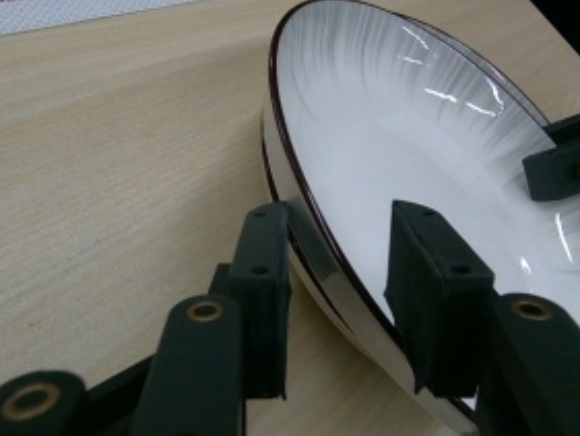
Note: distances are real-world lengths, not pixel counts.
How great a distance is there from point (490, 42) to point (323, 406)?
1.046 ft

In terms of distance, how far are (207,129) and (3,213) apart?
7.9 centimetres

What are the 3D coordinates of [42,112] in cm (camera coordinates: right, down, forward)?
(-8.5, -3.6, 15.4)

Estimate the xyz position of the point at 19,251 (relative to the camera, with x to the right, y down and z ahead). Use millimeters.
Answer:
(-79, 10, 132)

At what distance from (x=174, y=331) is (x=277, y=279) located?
0.060 feet

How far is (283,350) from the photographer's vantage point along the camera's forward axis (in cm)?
7.8

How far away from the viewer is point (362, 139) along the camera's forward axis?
0.639ft

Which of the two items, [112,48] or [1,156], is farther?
[112,48]

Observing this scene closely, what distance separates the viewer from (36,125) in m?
0.15

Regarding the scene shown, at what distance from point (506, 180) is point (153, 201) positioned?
0.560ft

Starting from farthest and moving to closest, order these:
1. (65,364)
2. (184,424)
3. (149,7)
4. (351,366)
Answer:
1. (149,7)
2. (351,366)
3. (65,364)
4. (184,424)

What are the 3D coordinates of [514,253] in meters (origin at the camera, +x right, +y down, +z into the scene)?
(0.107, 0.017, 0.209)

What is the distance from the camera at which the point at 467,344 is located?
0.07 m

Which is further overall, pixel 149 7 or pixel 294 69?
pixel 149 7

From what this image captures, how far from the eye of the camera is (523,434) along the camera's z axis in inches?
2.46

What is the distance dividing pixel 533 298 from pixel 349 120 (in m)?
0.14

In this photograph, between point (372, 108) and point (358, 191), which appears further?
point (372, 108)

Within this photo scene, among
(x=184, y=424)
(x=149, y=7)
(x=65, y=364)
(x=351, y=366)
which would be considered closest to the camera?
(x=184, y=424)

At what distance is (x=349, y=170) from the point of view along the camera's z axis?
0.18 m

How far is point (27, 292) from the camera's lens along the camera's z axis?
5.06 inches

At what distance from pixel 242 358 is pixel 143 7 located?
18.3 cm

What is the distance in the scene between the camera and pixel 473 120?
22.4 centimetres

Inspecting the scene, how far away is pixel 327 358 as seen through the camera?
16.1cm
